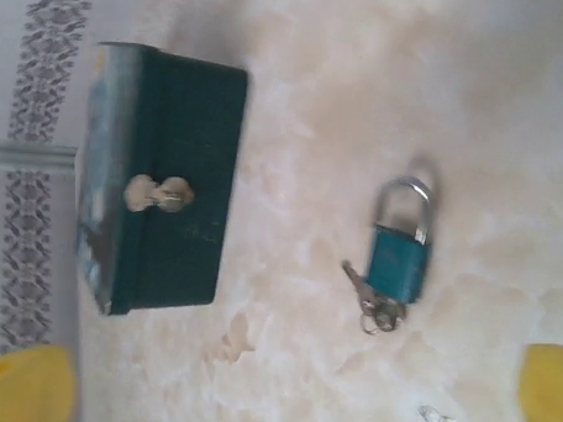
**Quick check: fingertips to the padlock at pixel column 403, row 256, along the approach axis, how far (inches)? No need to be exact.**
The padlock at pixel column 403, row 256: 4 in.

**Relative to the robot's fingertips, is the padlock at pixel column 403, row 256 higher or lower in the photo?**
The padlock at pixel column 403, row 256 is higher in the photo.

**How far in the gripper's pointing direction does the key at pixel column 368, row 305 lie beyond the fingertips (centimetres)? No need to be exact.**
10 cm.

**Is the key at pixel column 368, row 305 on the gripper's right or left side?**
Pretty sure it's right.

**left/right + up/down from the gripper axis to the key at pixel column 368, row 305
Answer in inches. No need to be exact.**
The in-plane displacement from the gripper axis to the key at pixel column 368, row 305 amounts to 1 in to the right and 3 in down.

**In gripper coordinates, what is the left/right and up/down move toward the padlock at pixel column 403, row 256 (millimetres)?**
Move 43 mm to the right and 34 mm down.

